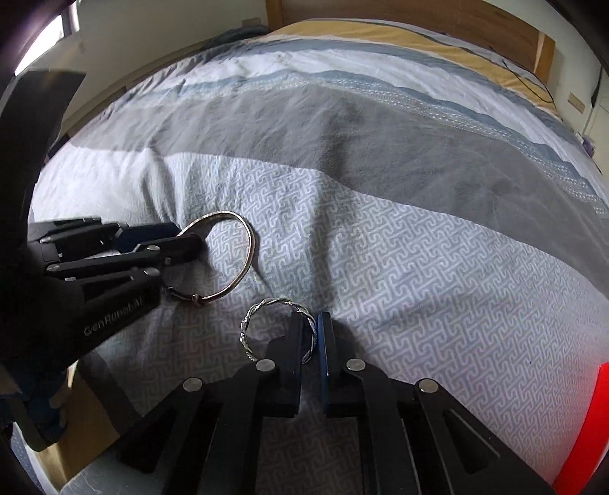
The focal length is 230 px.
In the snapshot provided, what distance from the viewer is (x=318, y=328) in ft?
0.32

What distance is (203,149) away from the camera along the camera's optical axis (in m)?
0.18

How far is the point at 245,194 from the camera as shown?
0.14 metres

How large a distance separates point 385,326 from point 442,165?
132 mm

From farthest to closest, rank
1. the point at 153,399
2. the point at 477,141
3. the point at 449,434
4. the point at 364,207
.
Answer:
the point at 477,141, the point at 364,207, the point at 153,399, the point at 449,434

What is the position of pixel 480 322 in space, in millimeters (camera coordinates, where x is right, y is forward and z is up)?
(85, 92, -32)

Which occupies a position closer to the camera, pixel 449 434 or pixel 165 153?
pixel 449 434

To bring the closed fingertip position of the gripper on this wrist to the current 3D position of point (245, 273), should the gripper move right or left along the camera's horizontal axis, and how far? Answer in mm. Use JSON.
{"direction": "left", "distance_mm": 34}

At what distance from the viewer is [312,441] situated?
2.97 inches

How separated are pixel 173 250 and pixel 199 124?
0.613 feet

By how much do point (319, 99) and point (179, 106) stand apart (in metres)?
0.25

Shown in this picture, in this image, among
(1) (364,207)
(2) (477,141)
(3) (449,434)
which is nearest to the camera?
(3) (449,434)

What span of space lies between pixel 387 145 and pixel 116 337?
229 millimetres

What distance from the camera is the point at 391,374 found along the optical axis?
87mm

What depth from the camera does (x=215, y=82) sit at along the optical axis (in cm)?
34.0

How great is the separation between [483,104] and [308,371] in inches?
18.49

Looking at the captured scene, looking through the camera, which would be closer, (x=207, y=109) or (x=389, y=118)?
(x=389, y=118)

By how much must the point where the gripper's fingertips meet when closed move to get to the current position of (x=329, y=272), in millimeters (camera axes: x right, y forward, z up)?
(8, -17, 30)

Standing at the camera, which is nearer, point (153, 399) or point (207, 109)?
point (153, 399)

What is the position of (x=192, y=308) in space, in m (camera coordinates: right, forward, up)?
(-0.060, 0.109, -0.025)

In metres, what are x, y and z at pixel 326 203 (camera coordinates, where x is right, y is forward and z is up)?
(0.009, 0.131, 0.031)

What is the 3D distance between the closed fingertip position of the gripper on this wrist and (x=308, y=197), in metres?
0.07

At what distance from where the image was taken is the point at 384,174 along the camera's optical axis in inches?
5.67

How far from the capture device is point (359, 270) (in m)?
0.11

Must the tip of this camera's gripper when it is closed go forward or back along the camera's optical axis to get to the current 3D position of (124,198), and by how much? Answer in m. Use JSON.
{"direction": "forward", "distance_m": 0.027}

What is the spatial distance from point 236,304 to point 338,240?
0.06m

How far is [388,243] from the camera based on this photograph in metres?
0.12
